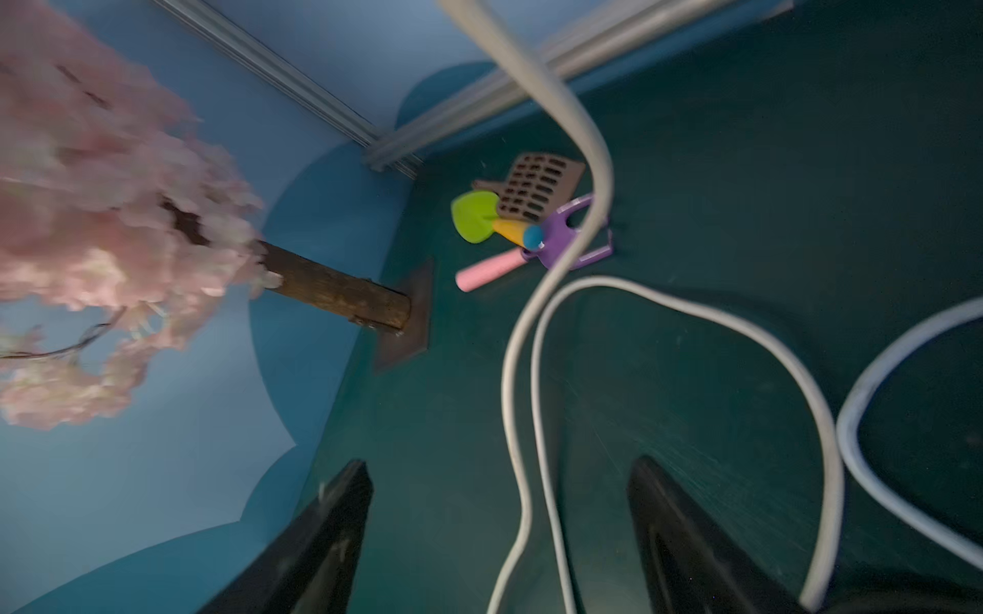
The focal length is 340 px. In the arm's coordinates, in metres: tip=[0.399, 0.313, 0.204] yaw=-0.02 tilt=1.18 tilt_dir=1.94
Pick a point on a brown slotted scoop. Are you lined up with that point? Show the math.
Brown slotted scoop: pixel (537, 188)
Where the gripper would land if lowered vertically: (705, 505)
Error right in the image ≈ -0.084 m
Error up in the image ≈ 0.299 m
Image right, in the arm's axes = (cos(yaw), sin(yaw)) = (cos(-0.02), sin(-0.02)) = (1.000, -0.020)
Image up, in the arm's axes = (-sin(yaw), cos(yaw)) = (0.020, 1.000)
Move = error right × image right + error up × image up = -0.084 × (1.000, -0.020) + 0.299 × (0.020, 1.000) = (-0.078, 0.301) m
Goal = tip + move = (0.399, 0.313) + (-0.078, 0.301) = (0.321, 0.614) m
Length of the move = √((-0.078)² + 0.301²) = 0.311 m
Lined up (within 0.02 m)? 0.311 ≥ 0.02, so no
